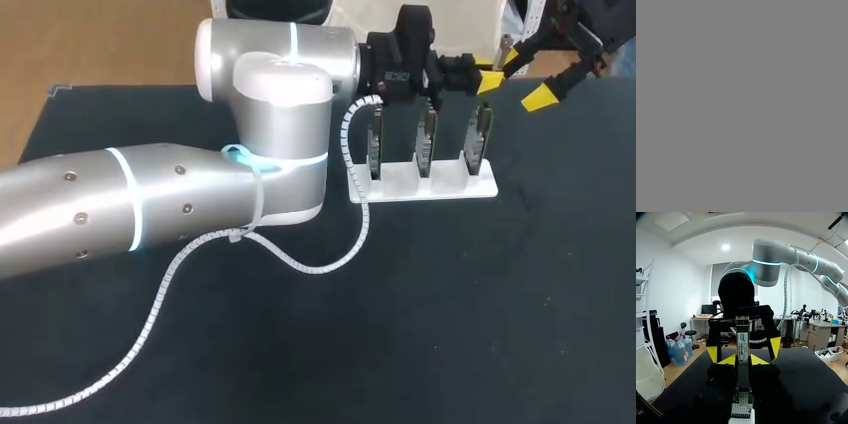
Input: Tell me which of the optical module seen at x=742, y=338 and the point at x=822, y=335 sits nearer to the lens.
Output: The optical module seen at x=742, y=338
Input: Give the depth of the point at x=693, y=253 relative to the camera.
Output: 1.86 metres
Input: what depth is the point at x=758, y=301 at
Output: 2.59 metres
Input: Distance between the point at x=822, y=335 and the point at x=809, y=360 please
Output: 1.52 metres
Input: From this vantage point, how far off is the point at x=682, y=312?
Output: 2.16 metres
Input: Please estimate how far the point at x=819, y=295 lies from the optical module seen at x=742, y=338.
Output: 3.52 metres
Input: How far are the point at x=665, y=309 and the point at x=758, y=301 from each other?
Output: 2.43 metres
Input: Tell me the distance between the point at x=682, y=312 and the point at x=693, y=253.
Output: 1.69 metres
